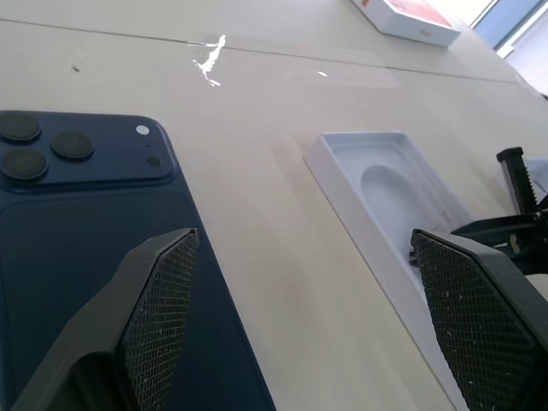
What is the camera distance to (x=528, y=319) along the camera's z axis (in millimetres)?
61

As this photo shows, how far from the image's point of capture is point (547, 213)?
0.719 ft

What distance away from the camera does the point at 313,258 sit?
0.19 m

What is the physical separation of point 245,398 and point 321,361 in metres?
0.04

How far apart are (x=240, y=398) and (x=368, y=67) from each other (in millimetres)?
345

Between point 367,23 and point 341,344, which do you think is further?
point 367,23

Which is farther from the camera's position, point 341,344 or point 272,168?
point 272,168

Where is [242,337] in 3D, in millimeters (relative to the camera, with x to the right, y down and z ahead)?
(-12, 49, 137)

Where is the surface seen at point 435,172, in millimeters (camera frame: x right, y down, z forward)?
(119, -24, 271)

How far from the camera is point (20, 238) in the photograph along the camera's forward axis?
123 mm

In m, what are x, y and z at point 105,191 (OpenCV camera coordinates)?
(-0.069, -0.006, 0.149)

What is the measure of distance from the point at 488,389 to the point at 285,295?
0.11 meters

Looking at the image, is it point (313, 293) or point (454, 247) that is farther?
point (313, 293)

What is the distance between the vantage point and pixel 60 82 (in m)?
0.19

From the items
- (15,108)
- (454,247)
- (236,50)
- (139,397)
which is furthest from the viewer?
(236,50)

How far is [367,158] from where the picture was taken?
0.866 feet

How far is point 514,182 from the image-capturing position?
0.895ft

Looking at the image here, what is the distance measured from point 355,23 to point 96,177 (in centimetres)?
39.4

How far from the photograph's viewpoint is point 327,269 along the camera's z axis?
7.56 inches

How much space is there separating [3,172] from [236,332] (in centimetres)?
10.3

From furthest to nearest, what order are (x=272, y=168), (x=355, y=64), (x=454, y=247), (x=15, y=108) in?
(x=355, y=64) > (x=272, y=168) > (x=15, y=108) > (x=454, y=247)

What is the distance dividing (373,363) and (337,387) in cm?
2.5

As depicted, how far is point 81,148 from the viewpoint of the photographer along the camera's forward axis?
152 mm
